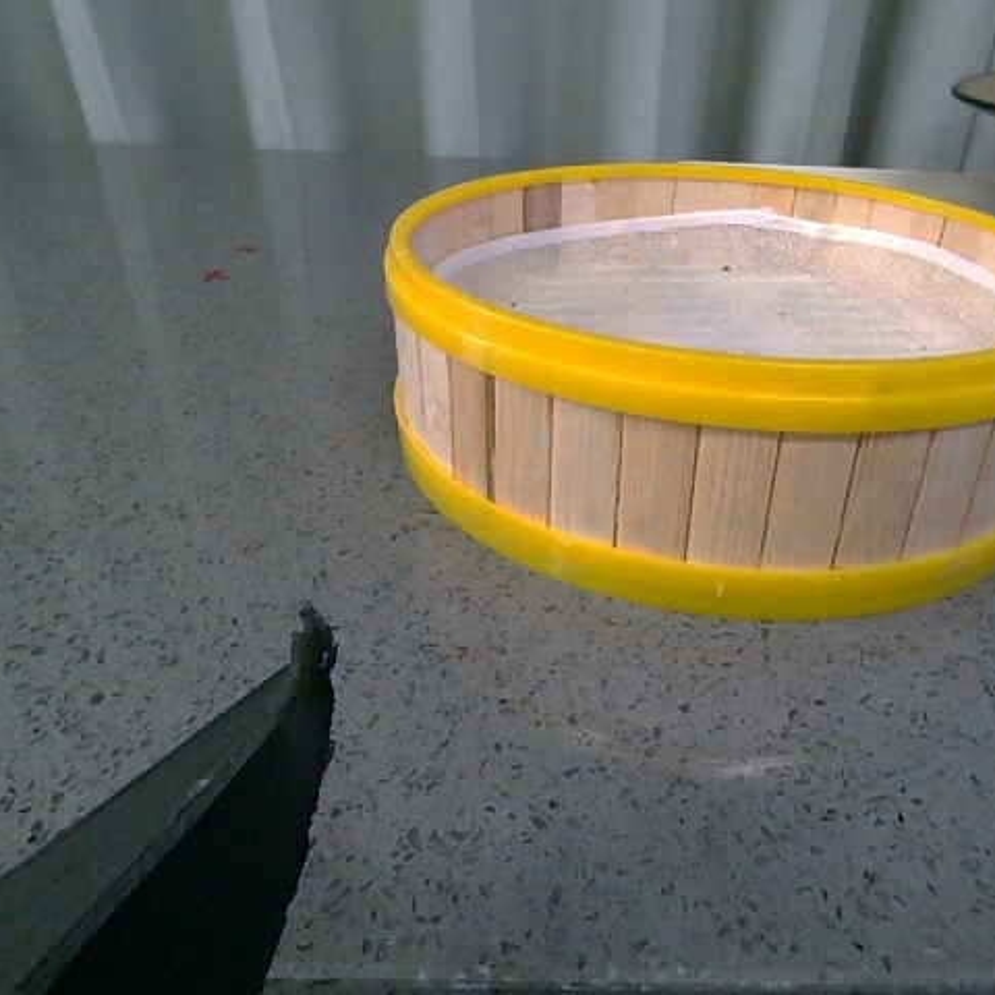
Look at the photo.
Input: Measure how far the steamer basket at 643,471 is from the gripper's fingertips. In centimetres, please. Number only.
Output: 9.1
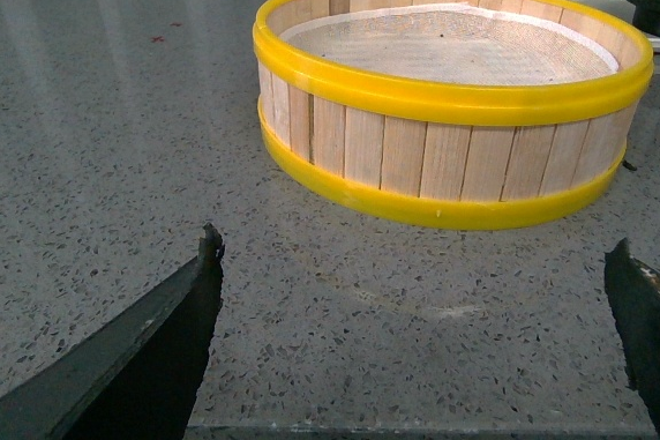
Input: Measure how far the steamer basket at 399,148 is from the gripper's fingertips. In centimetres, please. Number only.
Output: 9.2
